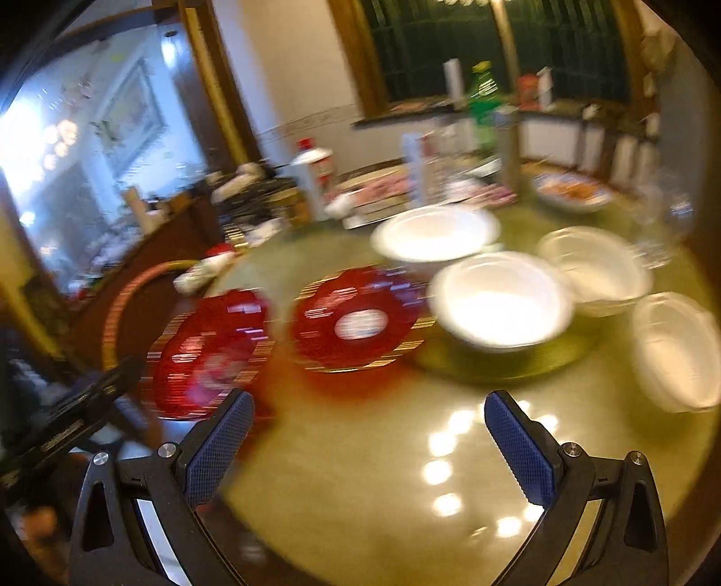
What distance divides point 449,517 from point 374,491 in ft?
0.236

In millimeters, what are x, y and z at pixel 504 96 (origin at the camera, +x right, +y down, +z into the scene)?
(789, -1238, 1099)

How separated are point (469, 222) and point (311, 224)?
1.254 ft

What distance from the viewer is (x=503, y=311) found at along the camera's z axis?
271 mm

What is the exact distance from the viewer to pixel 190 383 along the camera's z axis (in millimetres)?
308

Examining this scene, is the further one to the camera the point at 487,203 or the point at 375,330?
the point at 487,203

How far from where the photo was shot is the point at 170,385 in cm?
29.2

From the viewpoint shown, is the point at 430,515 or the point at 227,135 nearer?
the point at 430,515

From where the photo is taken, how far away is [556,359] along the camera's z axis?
237 mm

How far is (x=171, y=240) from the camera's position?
106.5 centimetres

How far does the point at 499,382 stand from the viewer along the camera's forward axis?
0.254 metres

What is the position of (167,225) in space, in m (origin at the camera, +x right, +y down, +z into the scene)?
(-0.969, -0.415, 1.040)

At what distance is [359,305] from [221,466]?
10.62 inches

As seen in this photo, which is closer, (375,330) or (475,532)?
(475,532)

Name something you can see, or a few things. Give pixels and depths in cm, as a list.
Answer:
- steel flask [506, 140]: 41.9 cm
- large plate [212, 356]: 33.3 cm
- stickered plate [360, 321]: 32.1 cm
- food dish [572, 192]: 43.3 cm

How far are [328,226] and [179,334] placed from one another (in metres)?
0.388

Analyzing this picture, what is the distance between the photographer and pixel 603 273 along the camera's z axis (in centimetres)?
27.5

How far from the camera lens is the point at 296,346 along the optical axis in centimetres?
28.5
